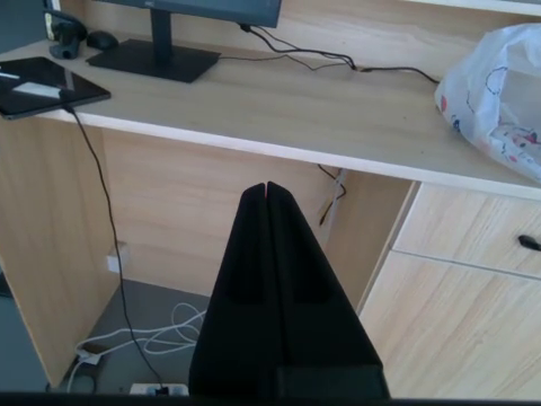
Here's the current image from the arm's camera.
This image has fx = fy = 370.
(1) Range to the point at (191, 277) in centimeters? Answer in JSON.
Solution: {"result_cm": 144.8}
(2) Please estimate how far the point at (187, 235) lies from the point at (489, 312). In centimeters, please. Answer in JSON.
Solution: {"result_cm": 94.4}
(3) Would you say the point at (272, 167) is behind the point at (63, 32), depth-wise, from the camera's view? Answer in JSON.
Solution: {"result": true}
